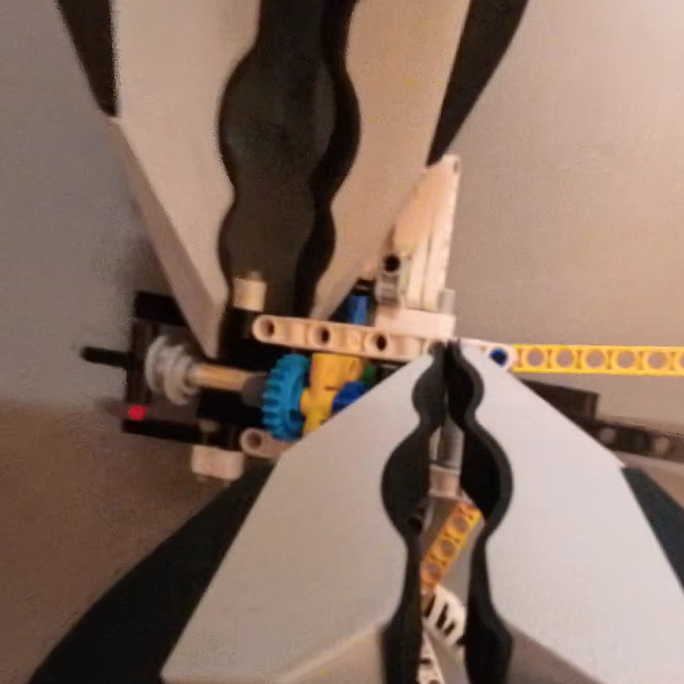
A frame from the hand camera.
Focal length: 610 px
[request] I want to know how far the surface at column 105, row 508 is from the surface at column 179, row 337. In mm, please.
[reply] About 76 millimeters.
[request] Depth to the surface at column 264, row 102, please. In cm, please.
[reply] About 21.4 centimeters.
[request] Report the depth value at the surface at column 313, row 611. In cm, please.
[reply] About 7.0 centimeters.
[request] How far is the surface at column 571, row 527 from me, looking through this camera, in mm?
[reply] About 77 millimeters.
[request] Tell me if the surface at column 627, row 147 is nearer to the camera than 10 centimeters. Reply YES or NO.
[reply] NO.
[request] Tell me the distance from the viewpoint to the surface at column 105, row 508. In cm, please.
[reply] About 22.7 centimeters.
